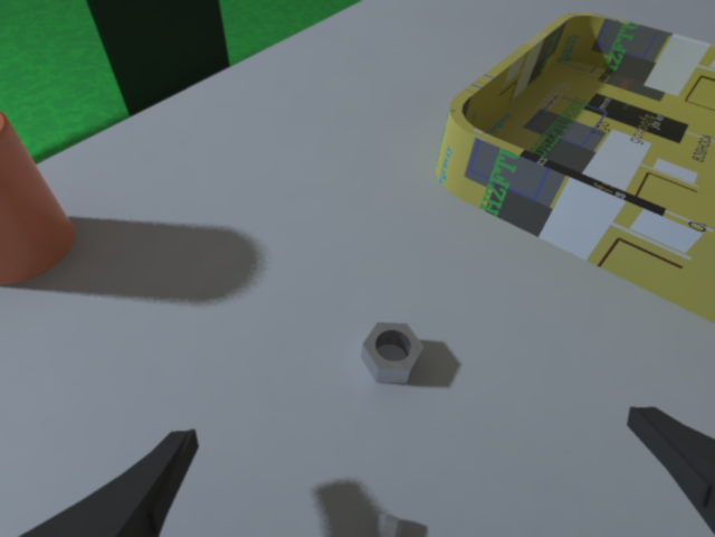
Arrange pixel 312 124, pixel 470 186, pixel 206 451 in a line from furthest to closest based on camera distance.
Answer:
pixel 312 124, pixel 470 186, pixel 206 451

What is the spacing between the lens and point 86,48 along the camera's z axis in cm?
208.1

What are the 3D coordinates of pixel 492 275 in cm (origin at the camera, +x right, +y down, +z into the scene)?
(5.0, 0.3, 16.2)

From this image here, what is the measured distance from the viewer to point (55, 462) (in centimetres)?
11.2

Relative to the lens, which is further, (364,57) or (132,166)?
(364,57)

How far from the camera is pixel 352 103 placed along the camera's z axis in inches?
9.36

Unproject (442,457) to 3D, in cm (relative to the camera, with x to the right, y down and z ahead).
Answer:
(2.3, 5.1, 11.8)

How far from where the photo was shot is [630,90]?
0.26 meters

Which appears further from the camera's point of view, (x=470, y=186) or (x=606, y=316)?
(x=470, y=186)

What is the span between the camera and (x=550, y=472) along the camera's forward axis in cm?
11.7

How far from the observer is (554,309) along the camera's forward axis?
15.3 cm

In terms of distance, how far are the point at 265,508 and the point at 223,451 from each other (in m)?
0.02

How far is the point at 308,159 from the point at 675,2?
0.39m

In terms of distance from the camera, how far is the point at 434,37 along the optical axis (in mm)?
302

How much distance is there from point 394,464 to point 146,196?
0.14 metres

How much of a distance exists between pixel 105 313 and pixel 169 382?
0.117ft

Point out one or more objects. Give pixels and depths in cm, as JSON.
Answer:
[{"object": "tray", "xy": [606, 131], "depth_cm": 22.7}, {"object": "nut", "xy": [394, 338], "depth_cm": 13.7}]

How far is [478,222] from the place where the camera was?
7.11 inches
